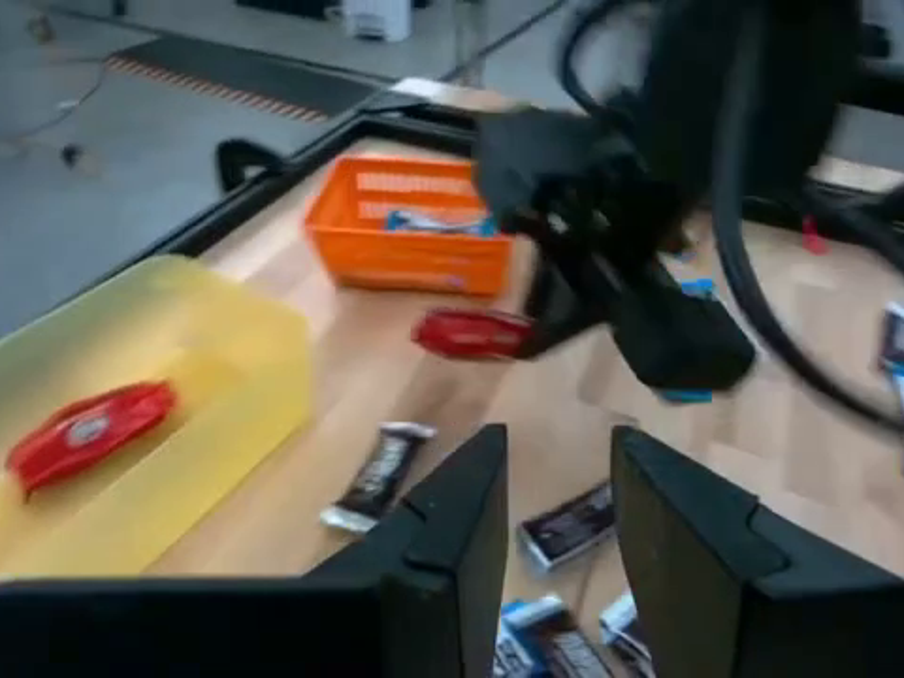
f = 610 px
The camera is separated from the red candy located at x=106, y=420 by 328 millimetres.
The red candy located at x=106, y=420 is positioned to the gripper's left.
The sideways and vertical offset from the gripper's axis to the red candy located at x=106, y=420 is 227 millimetres left and 95 millimetres down.
